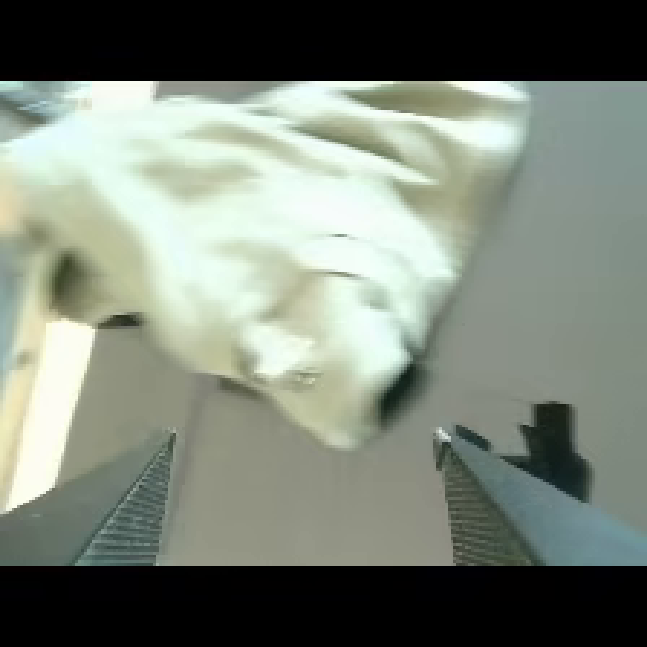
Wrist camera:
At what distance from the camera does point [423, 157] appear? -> 16.3 in
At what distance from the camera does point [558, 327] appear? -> 15.4 in
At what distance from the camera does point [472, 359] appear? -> 16.0 in
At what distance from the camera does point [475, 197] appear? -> 16.5 in
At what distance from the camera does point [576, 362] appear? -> 15.1 in
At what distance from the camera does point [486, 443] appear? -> 15.6 in
